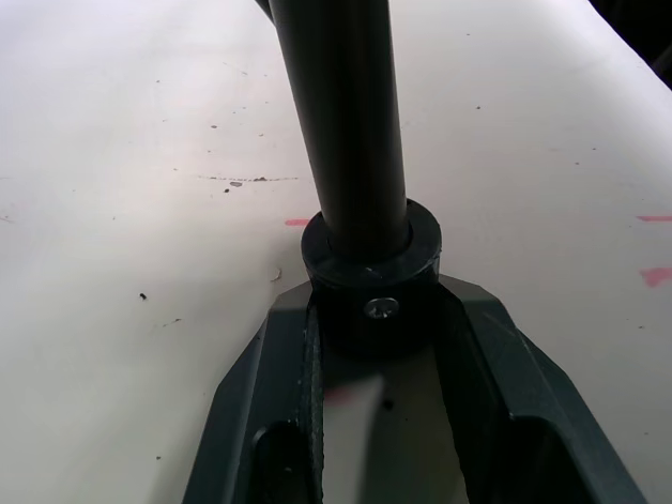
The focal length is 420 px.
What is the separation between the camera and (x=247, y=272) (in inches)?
4.46

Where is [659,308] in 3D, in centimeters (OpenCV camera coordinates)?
(7.8, 1.4, 10.1)

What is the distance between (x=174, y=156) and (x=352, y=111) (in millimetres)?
108

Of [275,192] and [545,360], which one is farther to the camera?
[275,192]

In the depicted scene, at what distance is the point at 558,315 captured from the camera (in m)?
0.099

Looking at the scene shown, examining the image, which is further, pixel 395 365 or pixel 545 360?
pixel 395 365

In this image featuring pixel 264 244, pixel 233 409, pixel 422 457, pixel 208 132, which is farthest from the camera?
pixel 208 132

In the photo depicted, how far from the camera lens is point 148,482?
0.268 feet

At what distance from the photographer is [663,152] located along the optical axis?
139 millimetres

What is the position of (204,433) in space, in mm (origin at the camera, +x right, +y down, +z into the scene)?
(-19, 26, 60)

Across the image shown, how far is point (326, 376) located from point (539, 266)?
0.203 ft

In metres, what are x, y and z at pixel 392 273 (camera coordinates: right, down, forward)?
(0.010, 0.004, 0.075)

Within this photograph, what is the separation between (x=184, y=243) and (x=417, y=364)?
0.241 feet

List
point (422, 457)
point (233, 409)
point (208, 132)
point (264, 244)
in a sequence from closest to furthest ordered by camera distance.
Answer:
point (233, 409)
point (422, 457)
point (264, 244)
point (208, 132)

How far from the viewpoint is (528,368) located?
6.2 centimetres

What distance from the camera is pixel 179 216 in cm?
13.0

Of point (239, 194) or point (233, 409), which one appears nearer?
point (233, 409)

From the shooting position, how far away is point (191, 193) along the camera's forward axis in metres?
0.136

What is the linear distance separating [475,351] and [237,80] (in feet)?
0.516

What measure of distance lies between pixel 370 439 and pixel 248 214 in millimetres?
73

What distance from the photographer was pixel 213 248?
0.393 feet

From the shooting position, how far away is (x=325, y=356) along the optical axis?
9.4 cm

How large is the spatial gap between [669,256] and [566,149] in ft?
0.159
